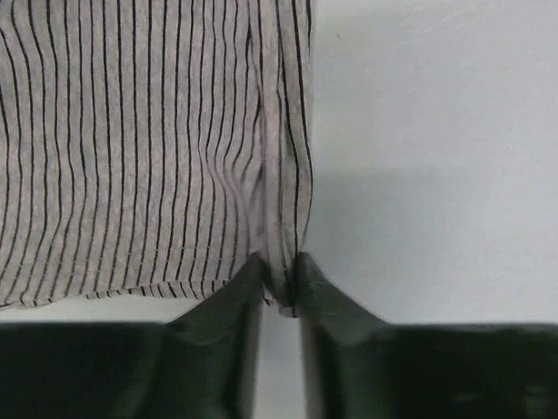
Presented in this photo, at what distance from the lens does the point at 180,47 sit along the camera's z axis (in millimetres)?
130

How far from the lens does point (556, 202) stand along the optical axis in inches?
4.67

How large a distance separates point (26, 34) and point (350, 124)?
127mm

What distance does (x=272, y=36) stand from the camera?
0.404 feet

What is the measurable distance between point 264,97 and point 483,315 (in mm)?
119

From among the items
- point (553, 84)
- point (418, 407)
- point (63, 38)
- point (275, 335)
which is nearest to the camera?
point (418, 407)

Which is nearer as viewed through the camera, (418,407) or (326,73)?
(418,407)

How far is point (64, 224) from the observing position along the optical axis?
0.152 m

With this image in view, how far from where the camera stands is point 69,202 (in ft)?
0.491

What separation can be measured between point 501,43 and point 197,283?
0.456 feet

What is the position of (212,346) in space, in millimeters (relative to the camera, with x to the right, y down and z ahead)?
(-9, 18, 47)

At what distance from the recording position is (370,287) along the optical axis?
148 millimetres

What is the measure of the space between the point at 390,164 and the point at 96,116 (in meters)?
0.115

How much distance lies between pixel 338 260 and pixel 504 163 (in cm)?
7.1

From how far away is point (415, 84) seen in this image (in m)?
0.122

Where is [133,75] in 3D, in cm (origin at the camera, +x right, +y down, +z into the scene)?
(-5.5, -5.0, 13.4)

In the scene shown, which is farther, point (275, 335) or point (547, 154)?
point (275, 335)

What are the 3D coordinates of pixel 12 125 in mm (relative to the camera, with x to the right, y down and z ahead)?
(-108, -34, 145)

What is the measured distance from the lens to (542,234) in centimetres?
12.3

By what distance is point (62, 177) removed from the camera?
0.148 meters

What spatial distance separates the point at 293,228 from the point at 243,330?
0.249 ft

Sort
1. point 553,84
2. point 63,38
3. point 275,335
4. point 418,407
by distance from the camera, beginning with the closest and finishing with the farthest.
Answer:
point 418,407 < point 553,84 < point 63,38 < point 275,335

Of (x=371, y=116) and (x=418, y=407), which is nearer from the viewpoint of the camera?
(x=418, y=407)
